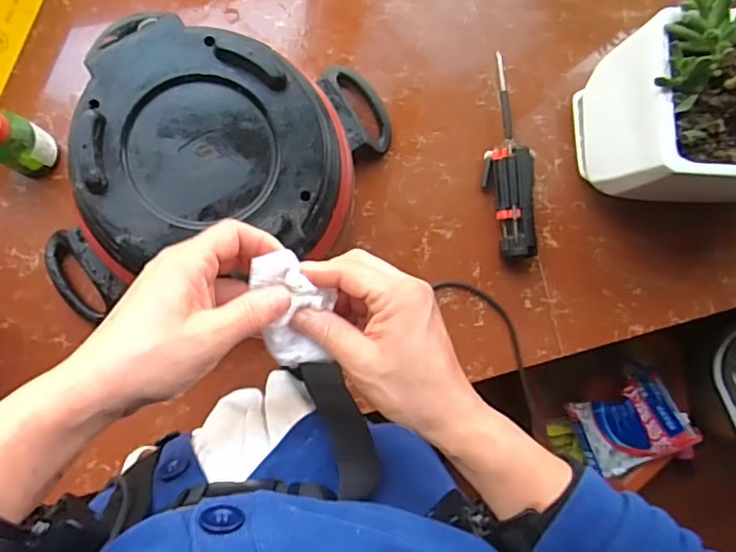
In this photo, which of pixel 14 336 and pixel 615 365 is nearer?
pixel 14 336

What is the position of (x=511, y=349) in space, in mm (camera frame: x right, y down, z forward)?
(154, 79, 619)

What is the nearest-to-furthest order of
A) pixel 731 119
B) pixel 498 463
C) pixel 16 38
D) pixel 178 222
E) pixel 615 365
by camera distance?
pixel 498 463
pixel 178 222
pixel 731 119
pixel 16 38
pixel 615 365

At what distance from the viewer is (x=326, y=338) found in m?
0.349

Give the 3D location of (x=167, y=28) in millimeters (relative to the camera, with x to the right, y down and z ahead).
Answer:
(-142, -175, 404)

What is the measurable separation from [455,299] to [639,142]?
228mm

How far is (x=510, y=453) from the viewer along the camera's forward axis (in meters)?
0.326

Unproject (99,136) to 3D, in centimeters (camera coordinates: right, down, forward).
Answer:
(-18.3, -9.5, 38.7)

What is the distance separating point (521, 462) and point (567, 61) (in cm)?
48.0

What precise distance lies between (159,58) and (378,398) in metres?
0.277

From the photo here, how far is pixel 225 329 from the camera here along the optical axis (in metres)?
0.312

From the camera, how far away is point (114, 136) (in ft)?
1.301

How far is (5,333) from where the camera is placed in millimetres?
547

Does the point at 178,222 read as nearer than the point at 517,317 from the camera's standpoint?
Yes

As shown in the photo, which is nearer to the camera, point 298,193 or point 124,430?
point 298,193

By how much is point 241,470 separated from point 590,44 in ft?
1.866

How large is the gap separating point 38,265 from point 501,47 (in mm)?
529

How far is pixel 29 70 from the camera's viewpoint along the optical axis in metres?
0.559

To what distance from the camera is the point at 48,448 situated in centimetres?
27.7

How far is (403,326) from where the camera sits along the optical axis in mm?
328

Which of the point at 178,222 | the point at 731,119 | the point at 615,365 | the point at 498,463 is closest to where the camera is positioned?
the point at 498,463

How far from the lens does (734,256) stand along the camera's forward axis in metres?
0.662

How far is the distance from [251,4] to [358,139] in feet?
0.604
